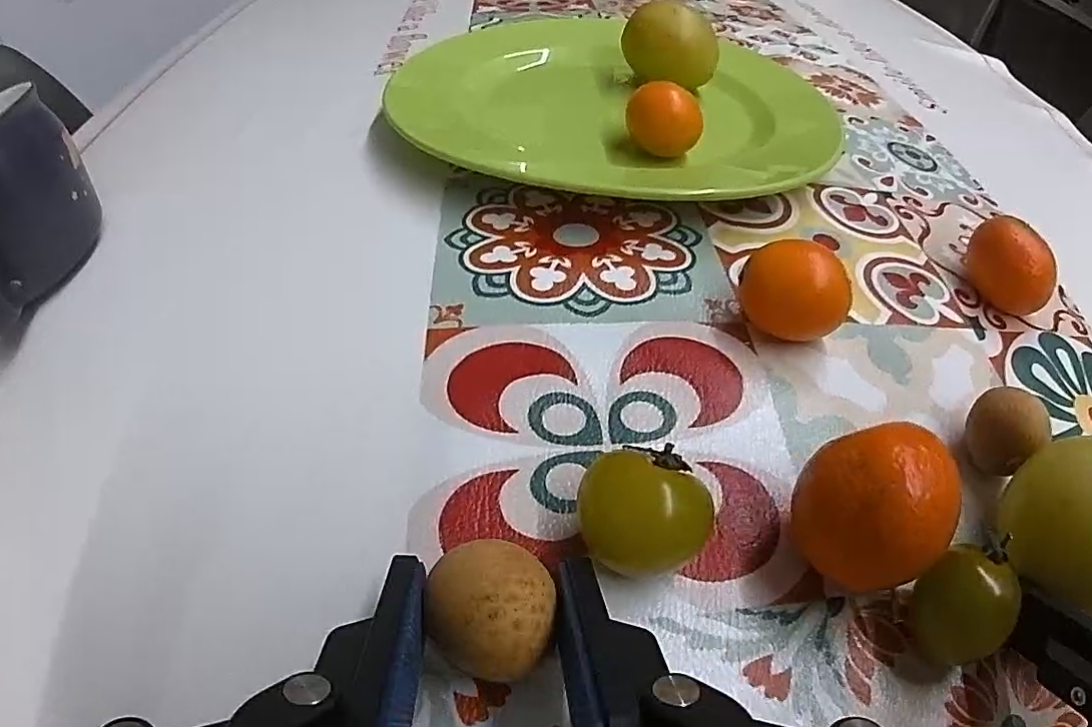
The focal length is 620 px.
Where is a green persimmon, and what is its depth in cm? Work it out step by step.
Pixel: (645, 513)
Edge pixels: (643, 447), (649, 574)
Span in the image = sqrt((649 - 643)^2 + (574 - 447)^2) = 127 px
True span ≈ 2.6 cm
Distance = focal length * true span / span in the image = 620 * 2.6 / 127 = 12.7 cm
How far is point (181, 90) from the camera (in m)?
0.36
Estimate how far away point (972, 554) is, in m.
0.10
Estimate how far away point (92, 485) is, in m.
0.16
